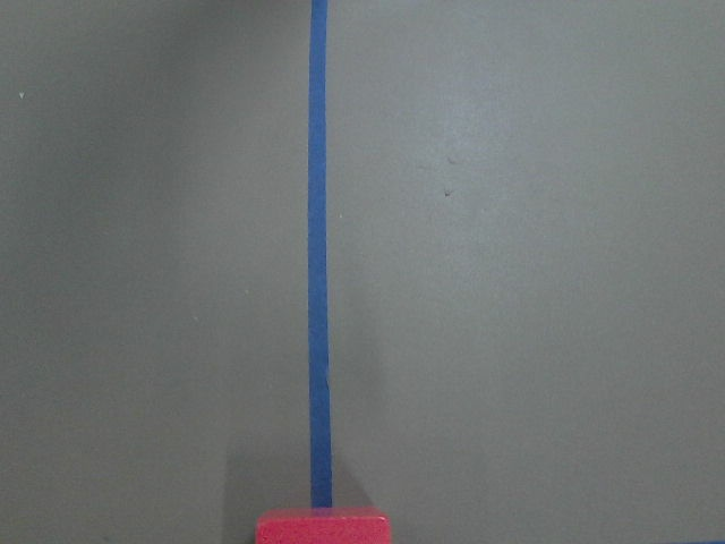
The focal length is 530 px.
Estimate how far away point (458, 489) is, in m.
0.253
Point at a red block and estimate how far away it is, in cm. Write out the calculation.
Position in the image: (306, 526)
Edge pixels: (257, 525), (389, 525)
Apparent span = 389 - 257 = 132 px
Actual span ≈ 5.0 cm
Depth = focal length · actual span / apparent span = 530 · 5.0 / 132 = 20.1 cm
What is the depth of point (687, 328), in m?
0.288
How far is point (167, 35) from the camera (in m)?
0.322
